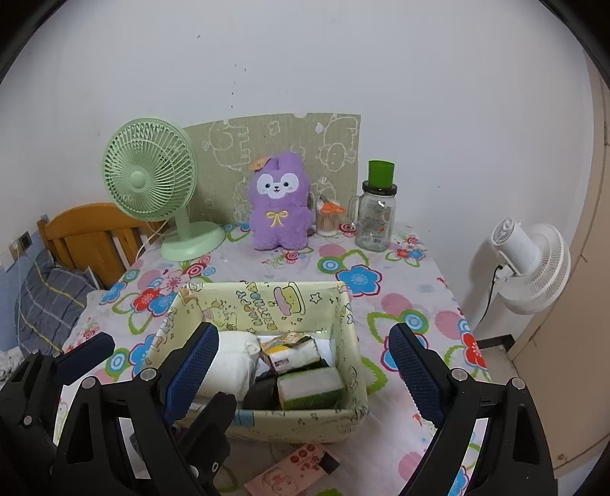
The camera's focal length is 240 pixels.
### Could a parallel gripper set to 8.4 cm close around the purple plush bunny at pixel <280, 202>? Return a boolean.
False

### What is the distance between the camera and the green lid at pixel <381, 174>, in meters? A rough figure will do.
0.40

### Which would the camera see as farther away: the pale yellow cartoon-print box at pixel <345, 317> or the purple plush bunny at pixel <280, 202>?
purple plush bunny

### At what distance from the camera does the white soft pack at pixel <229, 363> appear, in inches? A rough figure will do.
9

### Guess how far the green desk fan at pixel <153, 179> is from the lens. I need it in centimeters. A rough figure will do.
34

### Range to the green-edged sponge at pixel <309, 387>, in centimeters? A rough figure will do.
17

